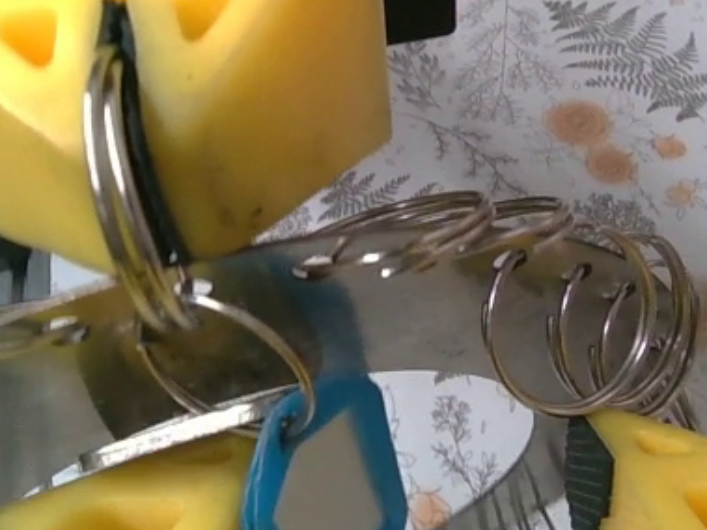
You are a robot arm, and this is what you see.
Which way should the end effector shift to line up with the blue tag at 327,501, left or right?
left
